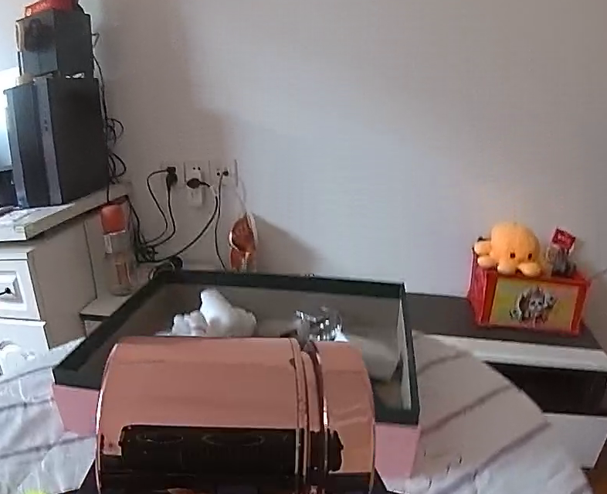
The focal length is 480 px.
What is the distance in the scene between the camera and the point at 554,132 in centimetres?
125.8

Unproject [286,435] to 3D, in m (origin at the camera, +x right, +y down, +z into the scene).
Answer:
(-0.003, 0.034, 0.082)

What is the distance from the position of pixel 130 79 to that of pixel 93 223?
0.500 meters

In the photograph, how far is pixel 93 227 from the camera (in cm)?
127.2

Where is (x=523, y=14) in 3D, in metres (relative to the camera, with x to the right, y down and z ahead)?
(0.662, -0.706, 1.183)

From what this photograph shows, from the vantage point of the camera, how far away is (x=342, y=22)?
1.278m

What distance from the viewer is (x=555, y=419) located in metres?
1.061

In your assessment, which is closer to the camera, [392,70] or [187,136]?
[392,70]

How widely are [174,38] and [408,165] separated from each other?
80.0 centimetres

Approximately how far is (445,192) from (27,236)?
1.135 m

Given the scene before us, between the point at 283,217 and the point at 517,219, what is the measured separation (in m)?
0.717

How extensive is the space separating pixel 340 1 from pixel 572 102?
731 mm

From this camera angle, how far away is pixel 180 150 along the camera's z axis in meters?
1.448

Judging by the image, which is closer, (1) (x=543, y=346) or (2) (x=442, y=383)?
(2) (x=442, y=383)

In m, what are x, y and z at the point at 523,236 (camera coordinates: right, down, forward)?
(0.583, -0.049, 1.172)

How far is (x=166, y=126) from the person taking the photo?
4.706 ft

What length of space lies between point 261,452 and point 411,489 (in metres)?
0.255

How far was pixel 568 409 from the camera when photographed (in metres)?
1.058

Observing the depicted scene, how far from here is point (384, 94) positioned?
131.7 centimetres

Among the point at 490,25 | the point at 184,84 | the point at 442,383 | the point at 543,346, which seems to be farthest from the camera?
the point at 184,84

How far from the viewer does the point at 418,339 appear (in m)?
0.492

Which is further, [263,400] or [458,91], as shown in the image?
[458,91]

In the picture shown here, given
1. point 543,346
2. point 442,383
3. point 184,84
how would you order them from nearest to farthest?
1. point 442,383
2. point 543,346
3. point 184,84
